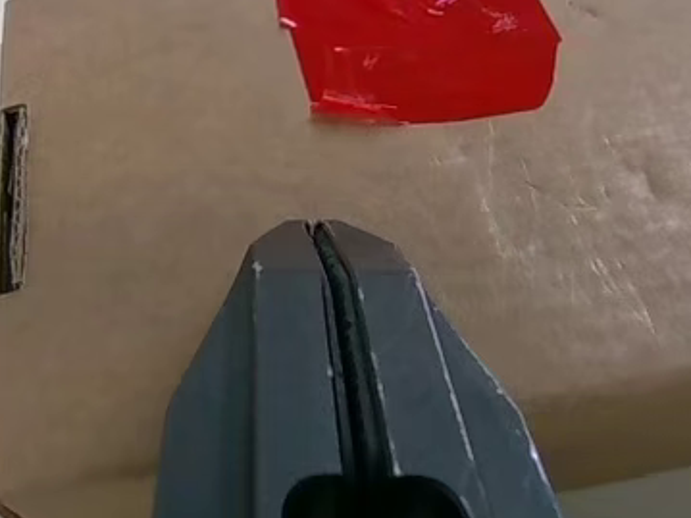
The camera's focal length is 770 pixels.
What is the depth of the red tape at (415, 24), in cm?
12.7
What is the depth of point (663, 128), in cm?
10.8
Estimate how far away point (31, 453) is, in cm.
8.7
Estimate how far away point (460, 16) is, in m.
0.124
